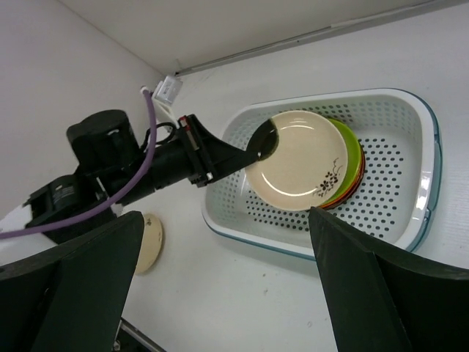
Estimate from the photo: is the white perforated bin at column 393, row 203 within 20 centimeters of the gripper's fingertips in a straight line?
Nope
Does a leftward translation of the gripper move it away from the lime green plate at column 352, row 143?
Yep
The lime green plate at column 352, row 143 doesn't move. Which direction in the frame, up or down, does the white perforated bin at column 393, row 203 have to travel to reach it?
Up
